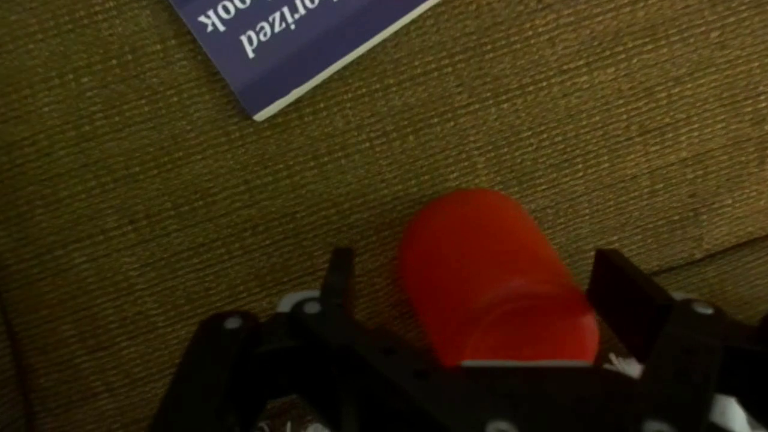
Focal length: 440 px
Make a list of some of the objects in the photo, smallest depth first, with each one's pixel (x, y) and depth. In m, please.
red plastic cup: [480, 276]; 0.165 m
blue book: [270, 53]; 0.201 m

